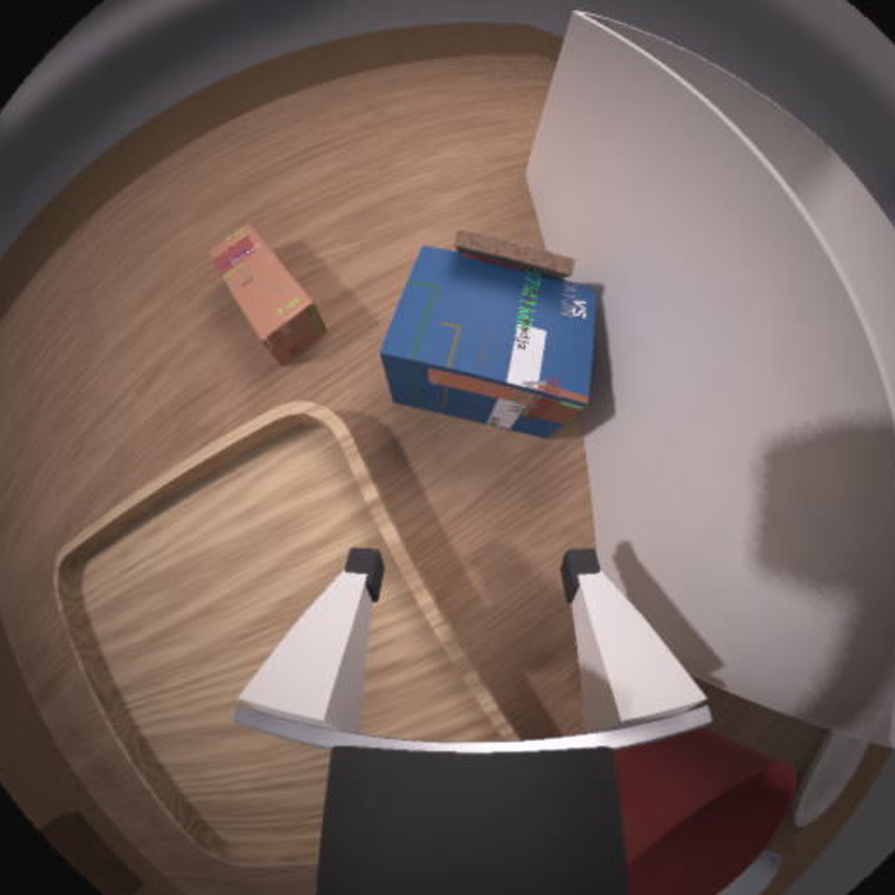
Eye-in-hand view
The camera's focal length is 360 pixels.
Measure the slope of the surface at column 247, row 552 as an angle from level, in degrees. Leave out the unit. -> 0
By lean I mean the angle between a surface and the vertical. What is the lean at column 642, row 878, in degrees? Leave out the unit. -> 4
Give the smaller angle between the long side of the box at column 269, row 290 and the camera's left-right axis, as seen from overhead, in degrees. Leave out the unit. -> 49
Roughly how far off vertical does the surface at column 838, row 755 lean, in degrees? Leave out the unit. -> 89
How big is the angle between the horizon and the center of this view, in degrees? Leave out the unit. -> 76
